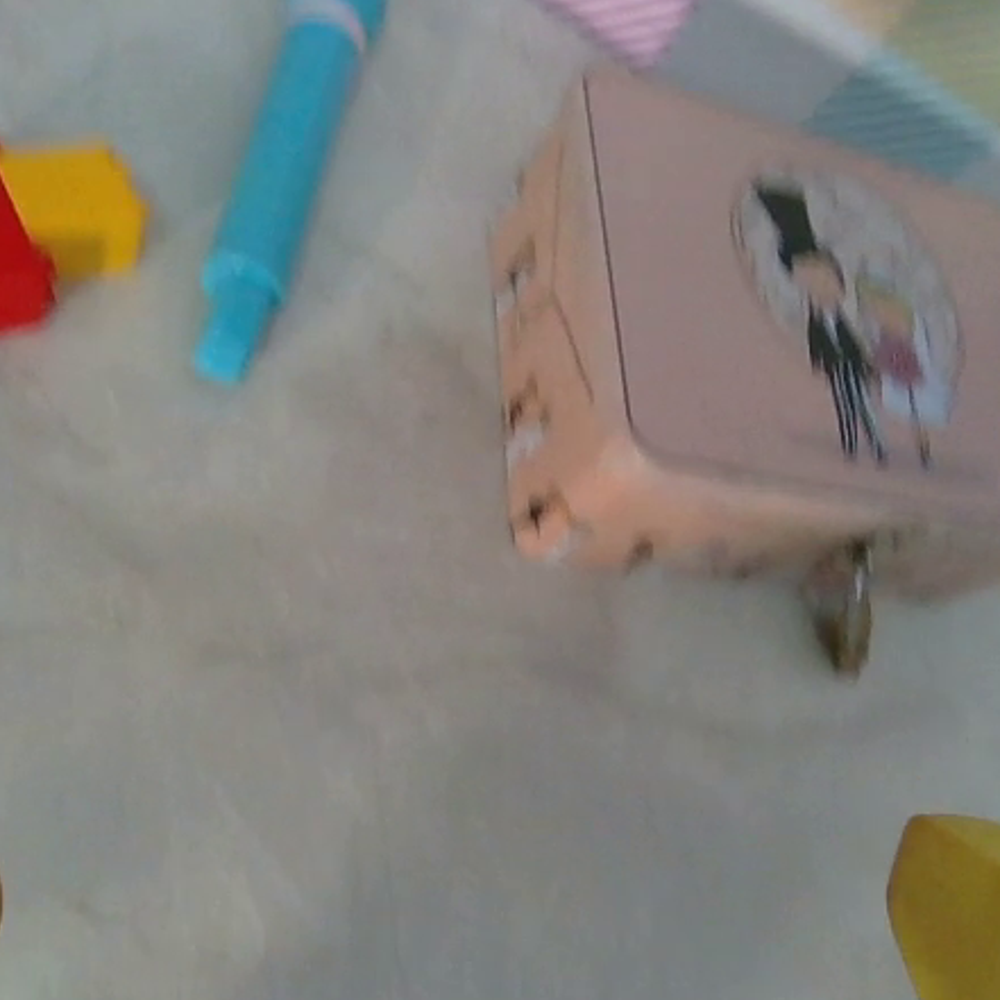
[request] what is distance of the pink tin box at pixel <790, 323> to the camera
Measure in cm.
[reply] approximately 32.5 centimeters
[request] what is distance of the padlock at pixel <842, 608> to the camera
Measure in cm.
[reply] approximately 37.2 centimeters
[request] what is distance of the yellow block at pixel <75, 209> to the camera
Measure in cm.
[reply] approximately 29.2 centimeters
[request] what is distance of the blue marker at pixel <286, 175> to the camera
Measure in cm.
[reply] approximately 33.1 centimeters
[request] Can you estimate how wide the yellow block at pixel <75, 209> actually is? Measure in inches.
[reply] approximately 1.5 inches
